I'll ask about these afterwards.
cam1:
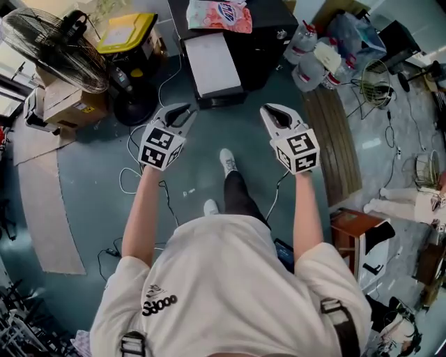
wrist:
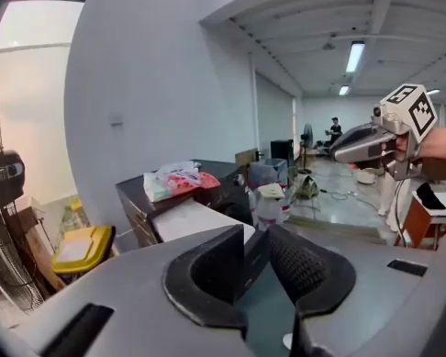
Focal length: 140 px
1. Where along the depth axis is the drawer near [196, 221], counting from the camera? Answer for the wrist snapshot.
0.45 m
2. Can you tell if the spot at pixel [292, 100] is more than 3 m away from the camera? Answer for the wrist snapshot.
yes
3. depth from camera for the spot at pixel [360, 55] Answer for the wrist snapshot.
0.95 m
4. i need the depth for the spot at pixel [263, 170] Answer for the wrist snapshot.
1.99 m
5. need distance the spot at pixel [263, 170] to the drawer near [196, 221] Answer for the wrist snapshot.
1.70 m
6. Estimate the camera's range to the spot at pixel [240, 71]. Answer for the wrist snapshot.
1.76 m
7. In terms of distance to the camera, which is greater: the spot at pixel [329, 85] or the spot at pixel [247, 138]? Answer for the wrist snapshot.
the spot at pixel [329, 85]
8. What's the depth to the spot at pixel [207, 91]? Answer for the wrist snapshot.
1.40 m
